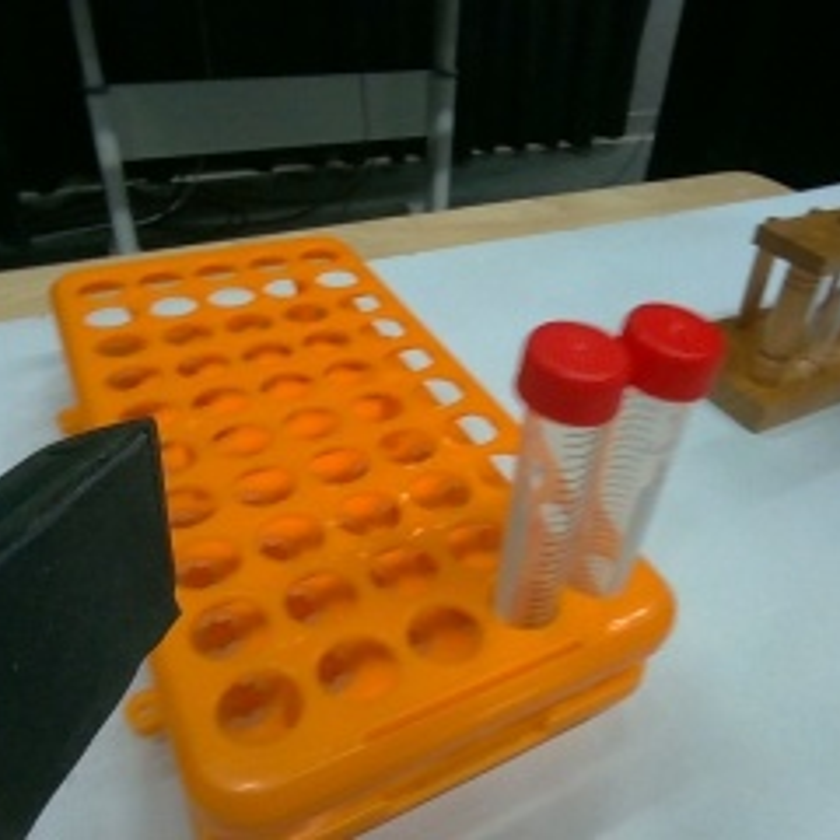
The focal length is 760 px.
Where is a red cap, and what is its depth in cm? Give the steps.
Position in the image: (575, 358)
Edges: (521, 361), (623, 386)
Size in the image = sqrt((623 - 521)^2 + (386 - 361)^2) = 105 px
Physical size ≈ 1.9 cm
Depth = focal length * physical size / size in the image = 760 * 1.9 / 105 = 13.8 cm
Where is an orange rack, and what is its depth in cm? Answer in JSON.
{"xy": [348, 691], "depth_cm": 17.3}
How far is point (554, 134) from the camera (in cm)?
254.7
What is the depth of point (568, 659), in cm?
18.0
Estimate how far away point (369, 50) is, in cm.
194.9
